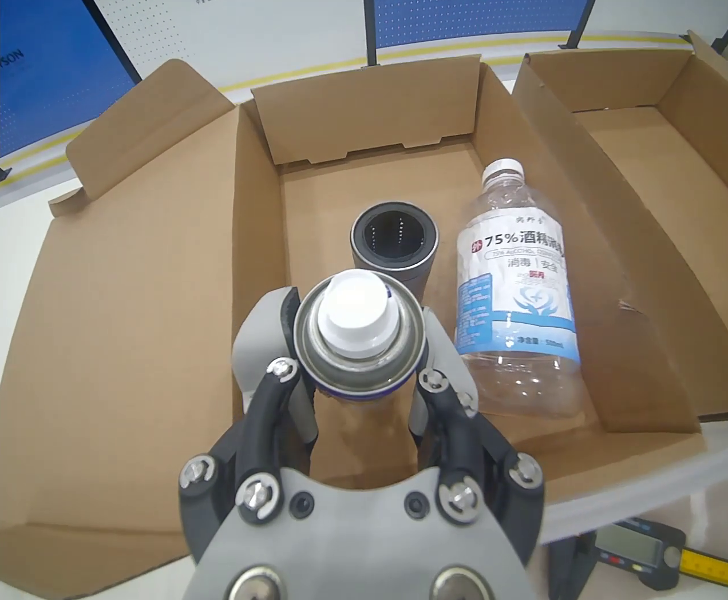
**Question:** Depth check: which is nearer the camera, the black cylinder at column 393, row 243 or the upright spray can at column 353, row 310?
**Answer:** upright spray can

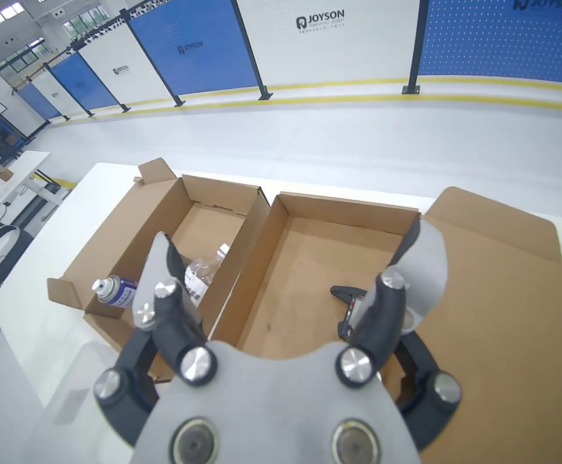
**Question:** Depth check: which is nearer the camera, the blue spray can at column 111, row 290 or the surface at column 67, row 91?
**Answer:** blue spray can at column 111, row 290

